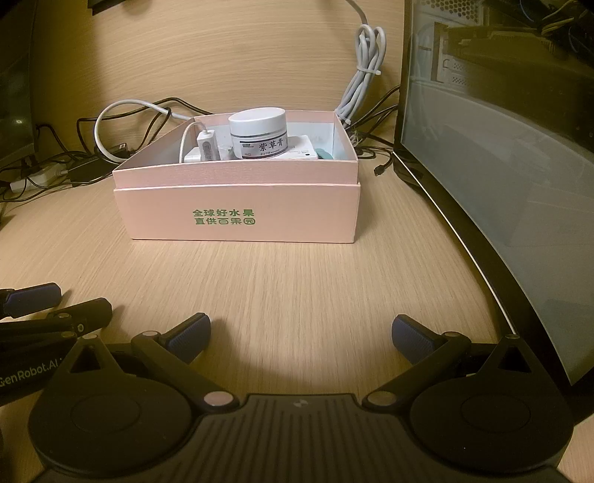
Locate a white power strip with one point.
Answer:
[34, 179]

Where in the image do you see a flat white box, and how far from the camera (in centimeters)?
[301, 152], 25.6 centimeters

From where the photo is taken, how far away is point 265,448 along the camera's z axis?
4.0 centimetres

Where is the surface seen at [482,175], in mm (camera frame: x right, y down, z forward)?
(131, -48, 161)

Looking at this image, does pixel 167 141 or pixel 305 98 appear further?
pixel 305 98

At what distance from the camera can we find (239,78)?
36.1cm

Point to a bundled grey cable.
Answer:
(362, 81)

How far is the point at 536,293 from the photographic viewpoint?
104 mm

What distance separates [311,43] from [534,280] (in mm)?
393

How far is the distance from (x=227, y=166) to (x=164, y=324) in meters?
0.11

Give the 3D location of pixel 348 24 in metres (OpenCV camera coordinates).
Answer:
(0.073, -0.315, 0.307)

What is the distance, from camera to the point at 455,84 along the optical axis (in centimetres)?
19.0

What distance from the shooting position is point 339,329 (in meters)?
0.15

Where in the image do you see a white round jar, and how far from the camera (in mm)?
[259,134], 233 mm

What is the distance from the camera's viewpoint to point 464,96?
0.579ft

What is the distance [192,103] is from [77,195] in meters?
0.23

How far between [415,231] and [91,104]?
0.56 metres

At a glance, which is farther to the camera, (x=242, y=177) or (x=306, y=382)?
(x=242, y=177)

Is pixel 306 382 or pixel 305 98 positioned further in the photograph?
pixel 305 98

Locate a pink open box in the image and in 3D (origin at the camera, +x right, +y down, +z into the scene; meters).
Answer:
(241, 215), at (-0.041, -0.019, 0.204)

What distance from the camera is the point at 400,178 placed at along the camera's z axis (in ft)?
1.06

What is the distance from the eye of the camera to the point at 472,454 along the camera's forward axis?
0.03 meters
